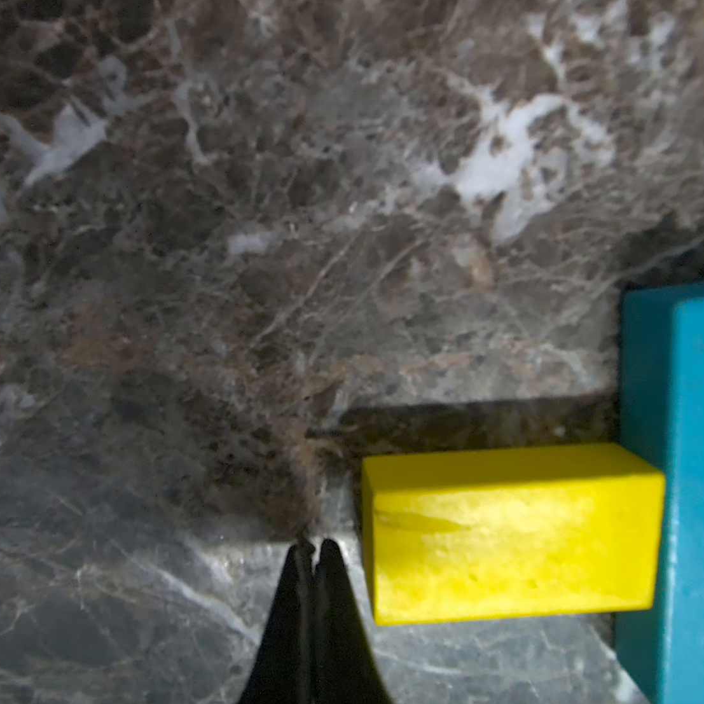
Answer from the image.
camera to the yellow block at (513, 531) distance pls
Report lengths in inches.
3.5 in
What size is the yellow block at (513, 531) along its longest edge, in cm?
6.2 cm
